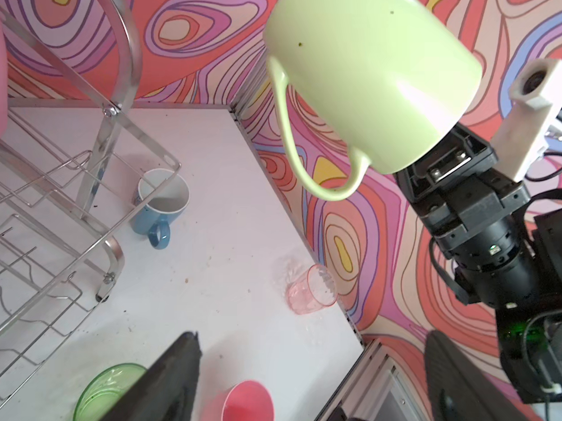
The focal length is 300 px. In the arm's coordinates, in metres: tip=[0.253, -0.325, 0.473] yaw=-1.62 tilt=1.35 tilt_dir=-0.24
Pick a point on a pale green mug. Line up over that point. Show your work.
Pale green mug: at (376, 65)
Where the gripper would land: below the image
Gap right in the image ≈ 0.001 m
Gap up in the image ≈ 0.107 m
Image right, in the arm's axes = (cos(yaw), sin(yaw)) = (cos(-1.62), sin(-1.62)) = (-0.049, -0.999)
Image up, in the arm's axes = (-sin(yaw), cos(yaw)) = (0.999, -0.049)
Move = gap right × image right + gap up × image up = 0.001 × (-0.049, -0.999) + 0.107 × (0.999, -0.049) = (0.107, -0.006) m
Target = tip + move = (0.253, -0.325) + (0.107, -0.006) = (0.360, -0.331) m
Length of the move = √(0.107² + (-0.006)²) = 0.107 m
Lined up already (within 0.02 m)? 0.107 ≥ 0.02, so no
